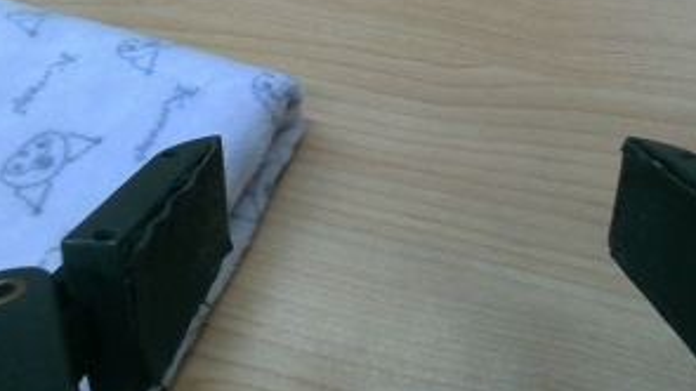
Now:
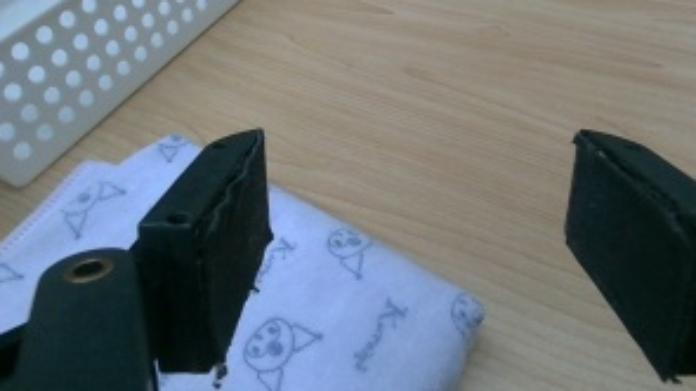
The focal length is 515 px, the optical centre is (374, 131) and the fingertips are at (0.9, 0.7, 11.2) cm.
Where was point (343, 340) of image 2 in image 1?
[125, 137]
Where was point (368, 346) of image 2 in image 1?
[150, 135]
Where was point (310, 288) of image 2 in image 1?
[91, 93]
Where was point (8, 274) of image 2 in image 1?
out of view
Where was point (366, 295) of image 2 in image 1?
[155, 87]
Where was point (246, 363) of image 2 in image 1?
[2, 182]
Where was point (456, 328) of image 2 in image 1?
[257, 99]
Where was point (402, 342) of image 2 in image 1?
[188, 119]
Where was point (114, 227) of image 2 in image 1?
out of view
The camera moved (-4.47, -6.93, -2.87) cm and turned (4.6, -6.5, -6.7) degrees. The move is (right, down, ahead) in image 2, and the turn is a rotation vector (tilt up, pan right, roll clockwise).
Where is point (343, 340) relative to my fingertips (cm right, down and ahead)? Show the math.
Match in image 1: (125, 137)
Lens distortion: small
Without the rotation = (125, 137) rotated by (-4.6, 6.5, 6.7) degrees = (192, 153)
Disparity in y = 153 - 340 = -187 px
Pixels from centre = 153 - 131 = 22 px
Depth = (focal length * move down - pixels from centre * move ahead) / disparity = (515 * (-6.93) - 22 * (-2.87)) / (-187) = (-3568.95 - (-63.14)) / (-187) = -3505.81 / (-187) = 18.7 cm
Right of the camera = (x - centre x) * depth / focal length = (343 - 374) * 18.7 / 515 = -1.1 cm
Down from the camera = (y - centre y) * depth / focal length = (340 - 131) * 18.7 / 515 = 7.6 cm
Offset = (right, down, depth) - fingertips = (-1.1, 7.6, 18.7) - (0.9, 0.7, 11.2) = (-2.0, 6.9, 7.5) cm
Between the fingers? no
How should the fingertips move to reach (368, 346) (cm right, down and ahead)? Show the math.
Match in image 1: (150, 135)
Lens distortion: small
Without the rotation = (150, 135) rotated by (-4.6, 6.5, 6.7) degrees = (215, 154)
Disparity in y = 154 - 346 = -192 px
Pixels from centre = 154 - 131 = 23 px
Depth = (focal length * move down - pixels from centre * move ahead) / disparity = (515 * (-6.93) - 23 * (-2.87)) / (-192) = (-3568.95 - (-66.01)) / (-192) = -3502.94 / (-192) = 18.2 cm
Right of the camera = (x - centre x) * depth / focal length = (368 - 374) * 18.2 / 515 = -0.2 cm
Down from the camera = (y - centre y) * depth / focal length = (346 - 131) * 18.2 / 515 = 7.6 cm
Offset = (right, down, depth) - fingertips = (-0.2, 7.6, 18.2) - (0.9, 0.7, 11.2) = (-1.1, 6.9, 7.0) cm
Between the fingers? no
